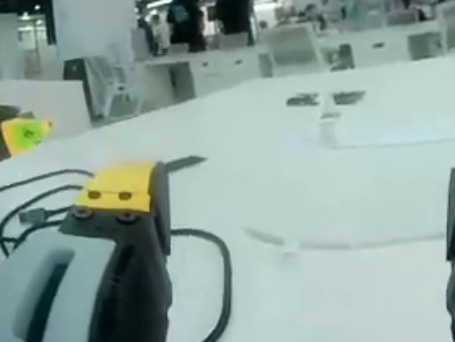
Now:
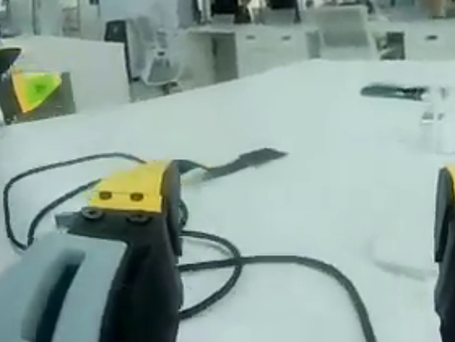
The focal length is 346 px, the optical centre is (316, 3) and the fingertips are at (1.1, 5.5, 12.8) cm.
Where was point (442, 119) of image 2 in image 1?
[337, 118]
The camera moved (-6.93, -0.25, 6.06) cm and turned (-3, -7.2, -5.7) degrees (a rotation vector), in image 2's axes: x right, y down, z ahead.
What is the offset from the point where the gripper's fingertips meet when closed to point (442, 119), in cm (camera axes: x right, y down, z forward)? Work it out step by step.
Match in image 1: (337, 118)
Lens distortion: too large to triangulate
Depth by eye ≈ 32.8 cm
Right of the camera ≈ 13.1 cm
Down from the camera ≈ 12.0 cm
From the fingertips = (right, down, depth) - fingertips = (13.1, 12.0, 32.8) - (1.1, 5.5, 12.8) = (12.0, 6.5, 20.0) cm
Would closing now pinch that exact spot? no
